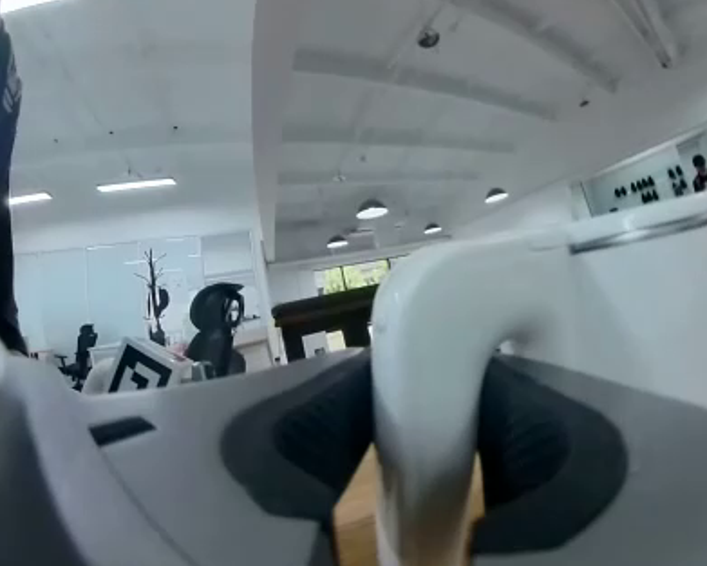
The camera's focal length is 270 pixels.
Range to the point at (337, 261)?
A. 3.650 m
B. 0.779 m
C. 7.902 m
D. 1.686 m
C
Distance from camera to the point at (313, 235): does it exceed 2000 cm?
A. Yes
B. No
B
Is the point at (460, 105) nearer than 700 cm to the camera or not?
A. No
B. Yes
B
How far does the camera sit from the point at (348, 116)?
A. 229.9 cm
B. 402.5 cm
B
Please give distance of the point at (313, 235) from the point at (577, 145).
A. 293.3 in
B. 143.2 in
A
